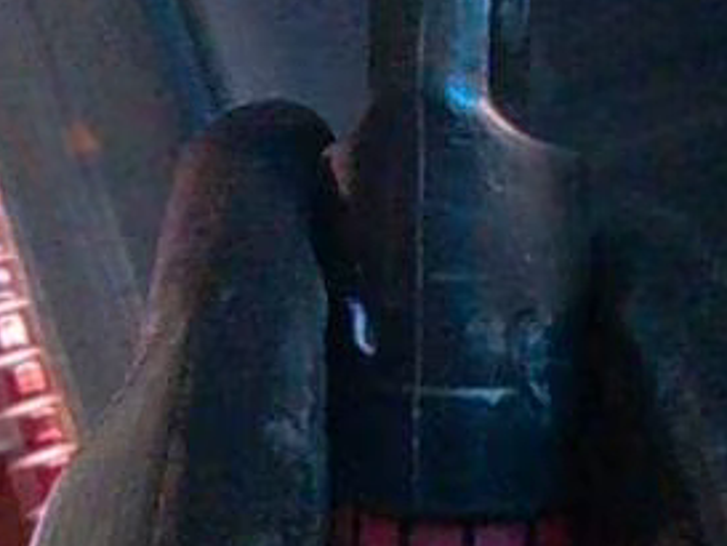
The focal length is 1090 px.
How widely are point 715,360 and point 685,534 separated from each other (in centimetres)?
1.2

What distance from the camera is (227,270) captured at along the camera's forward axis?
0.245ft

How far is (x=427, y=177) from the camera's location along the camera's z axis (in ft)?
0.254

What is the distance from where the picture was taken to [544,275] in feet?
0.254

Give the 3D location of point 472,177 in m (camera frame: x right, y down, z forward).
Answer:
(0.008, -0.007, 0.077)

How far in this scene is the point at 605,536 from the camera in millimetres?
73

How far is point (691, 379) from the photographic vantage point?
6.8 cm

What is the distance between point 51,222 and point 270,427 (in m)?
0.430

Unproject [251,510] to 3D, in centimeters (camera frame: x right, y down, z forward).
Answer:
(-0.6, 1.3, 6.1)

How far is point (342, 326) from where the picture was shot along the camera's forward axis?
79 mm

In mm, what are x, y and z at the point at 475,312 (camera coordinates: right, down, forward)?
(8, 3, 76)

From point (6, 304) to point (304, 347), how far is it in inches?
15.83

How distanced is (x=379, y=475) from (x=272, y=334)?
14 mm

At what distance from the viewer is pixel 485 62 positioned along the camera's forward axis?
0.270 feet

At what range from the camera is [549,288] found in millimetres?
77

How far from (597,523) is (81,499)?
0.112 ft

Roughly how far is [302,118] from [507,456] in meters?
0.036

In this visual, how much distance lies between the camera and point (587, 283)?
79 mm
